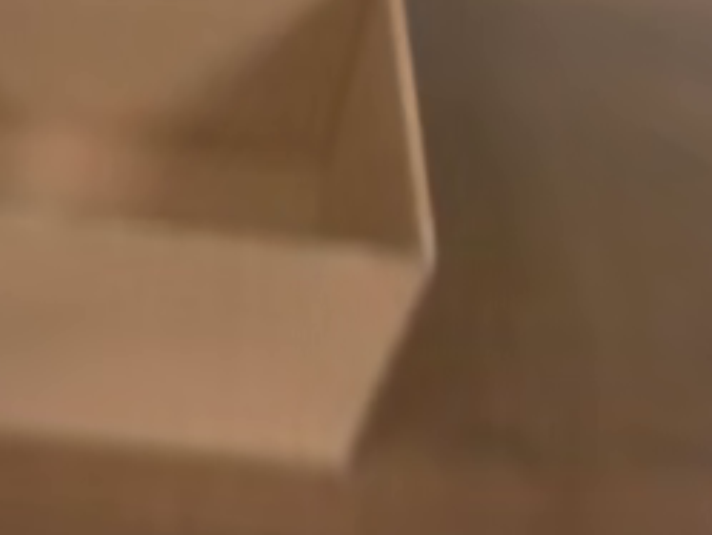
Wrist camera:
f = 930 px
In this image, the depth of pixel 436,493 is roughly 0.30m.
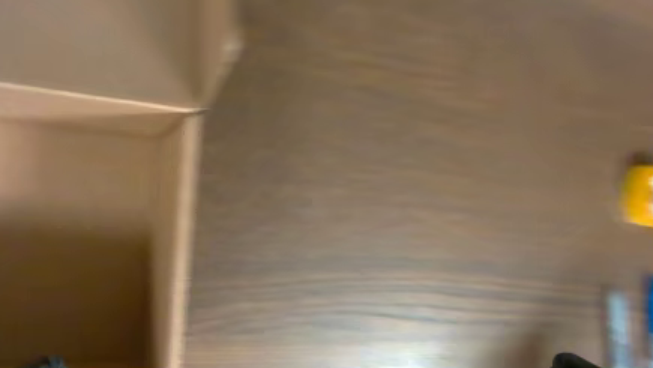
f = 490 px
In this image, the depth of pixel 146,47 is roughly 0.19m.
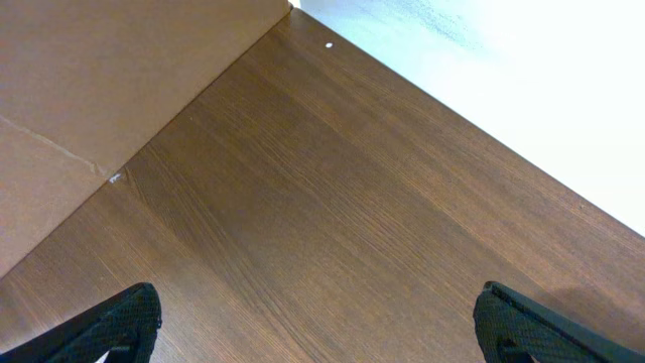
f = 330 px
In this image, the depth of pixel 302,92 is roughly 0.54m.
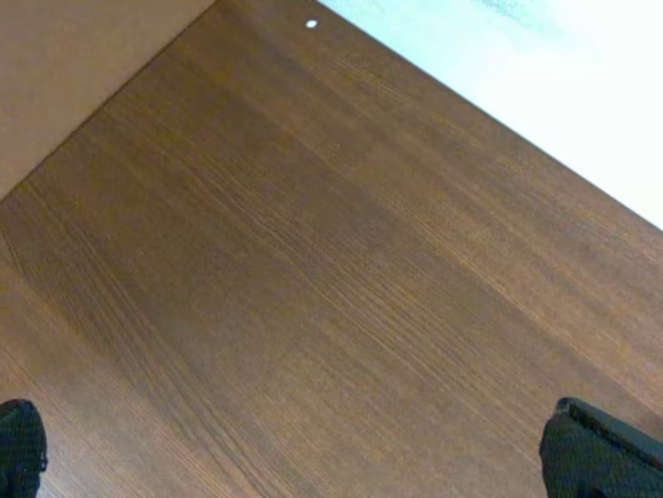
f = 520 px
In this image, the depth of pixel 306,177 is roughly 0.51m.
